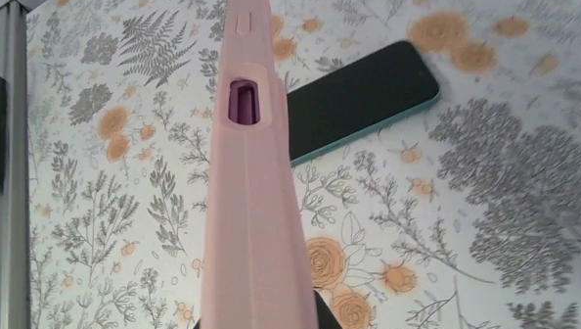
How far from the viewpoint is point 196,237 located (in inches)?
13.83

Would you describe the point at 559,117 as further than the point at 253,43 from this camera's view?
Yes

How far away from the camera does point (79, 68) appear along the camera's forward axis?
1.740 feet

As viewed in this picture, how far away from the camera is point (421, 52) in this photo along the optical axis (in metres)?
0.363

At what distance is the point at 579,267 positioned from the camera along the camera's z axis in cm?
25.6

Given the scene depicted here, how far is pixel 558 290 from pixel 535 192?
0.204ft

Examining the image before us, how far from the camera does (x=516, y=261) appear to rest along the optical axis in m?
0.267

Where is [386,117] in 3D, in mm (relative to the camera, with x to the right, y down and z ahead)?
(74, -37, 335)

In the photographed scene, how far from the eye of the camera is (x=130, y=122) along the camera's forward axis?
44.6cm

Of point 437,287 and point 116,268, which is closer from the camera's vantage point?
point 437,287

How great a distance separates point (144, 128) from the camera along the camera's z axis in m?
0.434

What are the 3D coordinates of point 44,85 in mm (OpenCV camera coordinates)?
(-332, -106, 540)

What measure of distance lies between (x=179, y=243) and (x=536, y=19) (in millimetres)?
340

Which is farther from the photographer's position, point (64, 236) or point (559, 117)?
point (64, 236)

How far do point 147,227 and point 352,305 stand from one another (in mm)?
196

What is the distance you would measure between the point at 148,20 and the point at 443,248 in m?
0.444

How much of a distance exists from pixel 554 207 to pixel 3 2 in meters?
0.845

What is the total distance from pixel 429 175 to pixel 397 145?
0.114 ft

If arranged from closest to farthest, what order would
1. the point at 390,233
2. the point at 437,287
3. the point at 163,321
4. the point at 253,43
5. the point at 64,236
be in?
the point at 253,43 < the point at 437,287 < the point at 390,233 < the point at 163,321 < the point at 64,236

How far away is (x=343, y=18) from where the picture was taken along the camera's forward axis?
0.412 metres

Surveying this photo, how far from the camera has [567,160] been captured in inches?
11.25

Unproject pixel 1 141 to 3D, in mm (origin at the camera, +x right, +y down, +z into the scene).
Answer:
(-362, -29, 496)

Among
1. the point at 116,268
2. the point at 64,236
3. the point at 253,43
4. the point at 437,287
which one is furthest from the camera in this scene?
the point at 64,236
